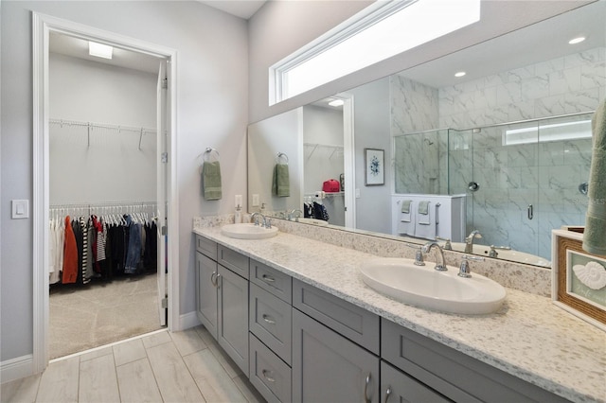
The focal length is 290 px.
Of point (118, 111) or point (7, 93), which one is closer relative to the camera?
point (7, 93)

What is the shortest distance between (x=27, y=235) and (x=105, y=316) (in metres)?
1.18

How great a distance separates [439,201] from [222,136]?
196 cm

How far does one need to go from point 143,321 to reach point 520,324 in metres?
2.82

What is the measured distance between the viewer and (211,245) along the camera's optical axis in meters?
2.18

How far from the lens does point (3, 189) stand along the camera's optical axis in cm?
179

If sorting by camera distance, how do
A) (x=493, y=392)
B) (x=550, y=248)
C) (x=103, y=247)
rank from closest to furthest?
(x=493, y=392) → (x=550, y=248) → (x=103, y=247)

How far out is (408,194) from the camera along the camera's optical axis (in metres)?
1.55

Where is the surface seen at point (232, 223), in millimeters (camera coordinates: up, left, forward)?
(-208, 658, 2693)

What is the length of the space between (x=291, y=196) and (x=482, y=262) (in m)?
1.49

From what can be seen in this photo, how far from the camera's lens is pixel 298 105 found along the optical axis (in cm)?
222

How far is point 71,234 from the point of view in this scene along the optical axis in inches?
124

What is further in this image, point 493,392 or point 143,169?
point 143,169

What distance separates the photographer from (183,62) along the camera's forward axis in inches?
95.4

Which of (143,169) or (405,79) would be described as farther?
(143,169)

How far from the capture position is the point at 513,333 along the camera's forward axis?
774 mm

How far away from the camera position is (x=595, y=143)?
712mm

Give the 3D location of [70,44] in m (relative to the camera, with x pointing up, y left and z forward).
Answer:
(1.77, 2.62, 3.26)

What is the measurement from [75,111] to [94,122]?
0.22 m

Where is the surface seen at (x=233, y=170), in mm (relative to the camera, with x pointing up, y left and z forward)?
(289, 653, 2711)

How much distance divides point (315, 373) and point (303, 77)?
2.16 meters

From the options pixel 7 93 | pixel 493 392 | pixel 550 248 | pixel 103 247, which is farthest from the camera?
pixel 103 247

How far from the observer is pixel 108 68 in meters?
3.78
